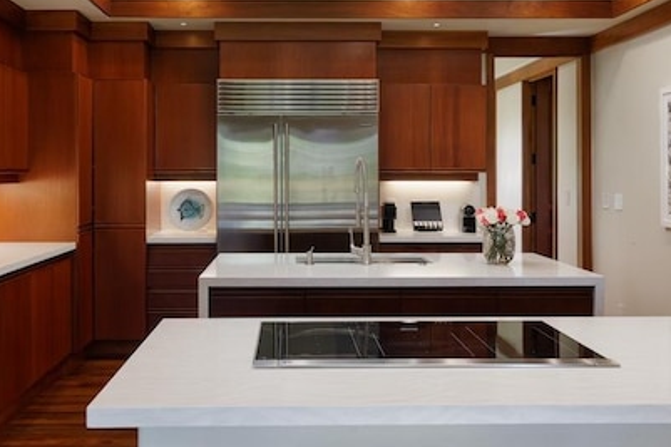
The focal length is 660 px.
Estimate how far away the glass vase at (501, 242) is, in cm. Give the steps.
Edges: (499, 225), (499, 265)
Physical span ~ 21.2 cm
Span in the image = 265 - 225 = 40 px
Depth = focal length * physical span / span in the image = 660 * 21.2 / 40 = 349.8 cm
